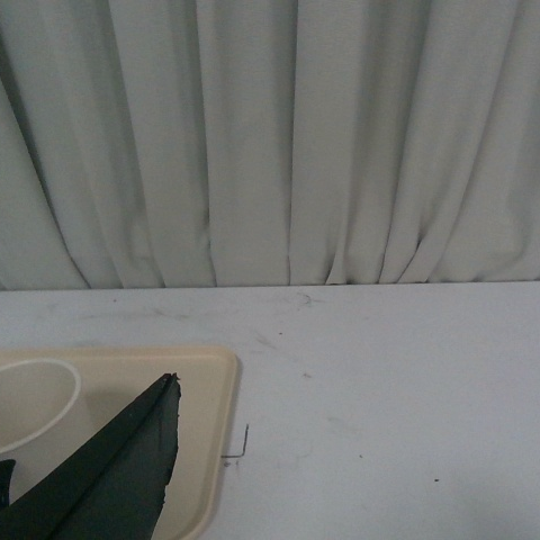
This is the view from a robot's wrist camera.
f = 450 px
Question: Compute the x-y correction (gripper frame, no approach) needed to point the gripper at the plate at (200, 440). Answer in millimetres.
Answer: 104 to the left and 259 down

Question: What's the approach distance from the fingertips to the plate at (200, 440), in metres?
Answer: 0.196

